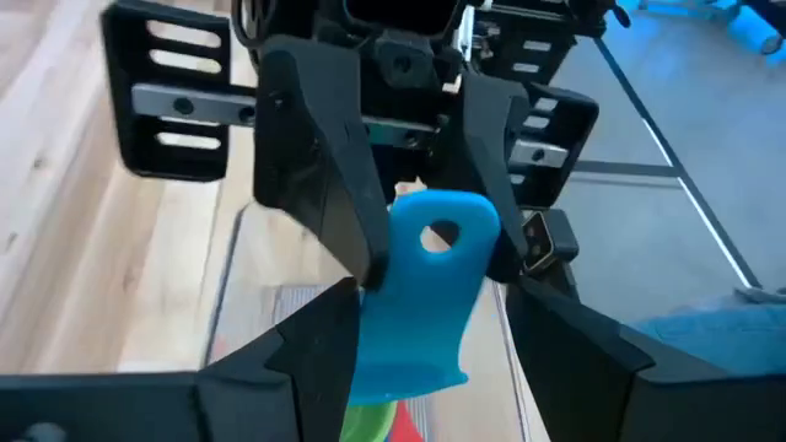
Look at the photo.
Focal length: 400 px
Find the depth of the light blue cup at <423, 295>. In inches, please. Round it. Just the number.
Answer:
4
